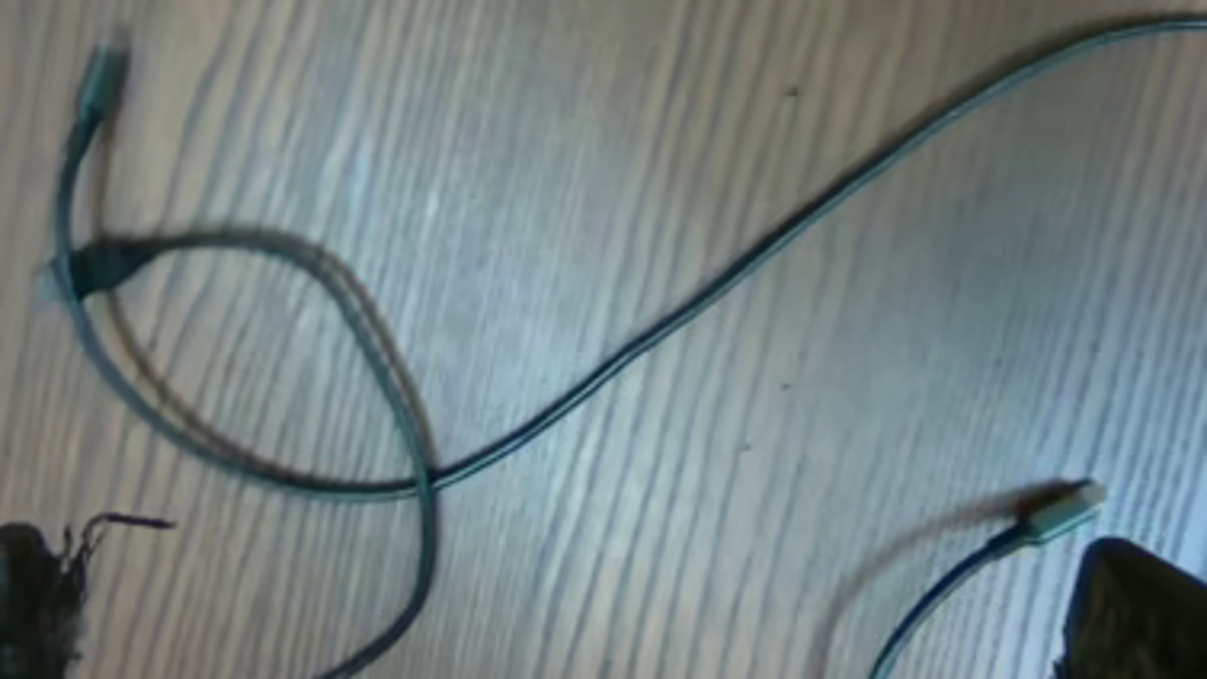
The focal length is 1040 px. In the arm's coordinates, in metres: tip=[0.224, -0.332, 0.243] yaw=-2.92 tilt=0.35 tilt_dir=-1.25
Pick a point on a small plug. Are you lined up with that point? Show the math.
Small plug: pixel (1074, 501)
Going straight down, the gripper lands at: (614, 251)
Gap right in the image ≈ 0.150 m
Gap up in the image ≈ -0.080 m
Image right, in the arm's axes = (cos(yaw), sin(yaw)) = (cos(-2.92), sin(-2.92)) = (-0.976, -0.220)
Image up, in the arm's axes = (-sin(yaw), cos(yaw)) = (0.220, -0.976)
Move = gap right × image right + gap up × image up = 0.150 × (-0.976, -0.220) + (-0.080) × (0.220, -0.976) = (-0.164, 0.045) m
Goal = tip + move = (0.224, -0.332) + (-0.164, 0.045) = (0.060, -0.287) m
Length of the move = √((-0.164)² + 0.045²) = 0.170 m
Lined up (within 0.02 m)? 0.170 ≥ 0.02, so no
